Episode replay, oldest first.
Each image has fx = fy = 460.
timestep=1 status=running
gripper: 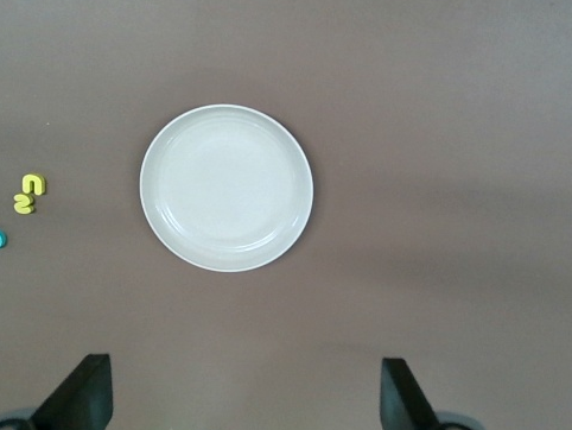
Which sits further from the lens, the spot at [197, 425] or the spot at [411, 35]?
the spot at [197, 425]
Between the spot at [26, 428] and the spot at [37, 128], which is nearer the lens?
the spot at [26, 428]
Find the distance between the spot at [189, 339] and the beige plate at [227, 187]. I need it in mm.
219 millimeters
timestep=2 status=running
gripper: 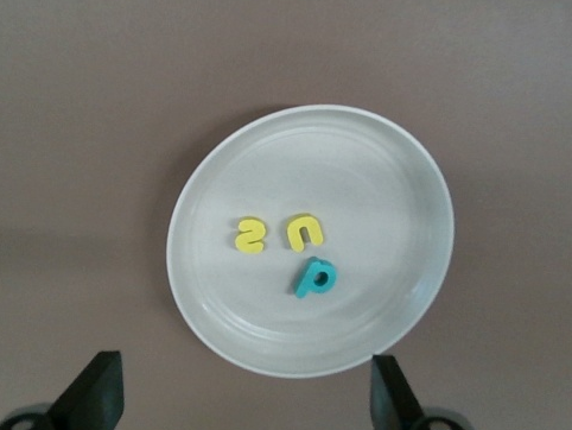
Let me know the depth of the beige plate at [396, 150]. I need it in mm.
307 millimeters
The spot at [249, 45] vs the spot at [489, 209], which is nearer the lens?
the spot at [249, 45]
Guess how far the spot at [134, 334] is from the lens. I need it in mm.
337 millimeters
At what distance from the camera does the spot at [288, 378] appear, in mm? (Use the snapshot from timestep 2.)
373 millimeters
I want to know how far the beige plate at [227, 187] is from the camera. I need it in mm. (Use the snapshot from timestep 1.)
545 millimeters
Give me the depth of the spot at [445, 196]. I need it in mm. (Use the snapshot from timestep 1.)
548 millimeters
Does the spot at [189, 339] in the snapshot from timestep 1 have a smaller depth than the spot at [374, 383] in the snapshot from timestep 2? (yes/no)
no
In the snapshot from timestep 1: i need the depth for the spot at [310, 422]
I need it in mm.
654 millimeters
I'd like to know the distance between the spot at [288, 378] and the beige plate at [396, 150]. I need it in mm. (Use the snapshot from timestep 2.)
200 millimeters
